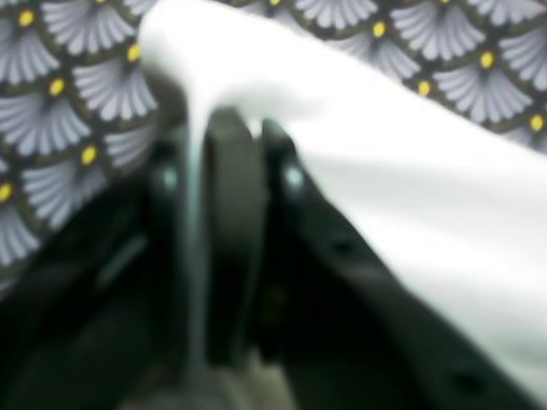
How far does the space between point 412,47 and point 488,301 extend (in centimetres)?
9.1

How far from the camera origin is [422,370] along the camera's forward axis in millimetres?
65

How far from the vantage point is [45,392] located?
6.2 cm

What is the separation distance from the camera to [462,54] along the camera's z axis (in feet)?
0.694

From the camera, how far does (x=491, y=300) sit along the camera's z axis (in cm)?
17.0

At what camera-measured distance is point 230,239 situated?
9.9 cm

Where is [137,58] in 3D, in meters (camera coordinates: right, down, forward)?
(-0.046, -0.050, 0.193)

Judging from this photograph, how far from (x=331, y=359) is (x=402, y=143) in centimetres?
10.5

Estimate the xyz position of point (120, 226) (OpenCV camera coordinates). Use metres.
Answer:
(-0.023, 0.003, 0.086)

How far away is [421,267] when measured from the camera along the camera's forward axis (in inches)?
6.63

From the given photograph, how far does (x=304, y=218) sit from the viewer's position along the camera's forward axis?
3.64 inches

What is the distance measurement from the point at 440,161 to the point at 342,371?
0.366 ft

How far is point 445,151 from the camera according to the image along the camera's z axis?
0.180 meters

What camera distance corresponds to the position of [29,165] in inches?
6.86

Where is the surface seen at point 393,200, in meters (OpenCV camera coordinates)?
(0.034, -0.001, 0.173)

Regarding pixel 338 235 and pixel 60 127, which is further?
pixel 60 127

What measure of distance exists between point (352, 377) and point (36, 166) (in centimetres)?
13.3

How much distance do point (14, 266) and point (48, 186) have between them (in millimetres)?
26

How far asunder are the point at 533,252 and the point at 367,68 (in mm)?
78
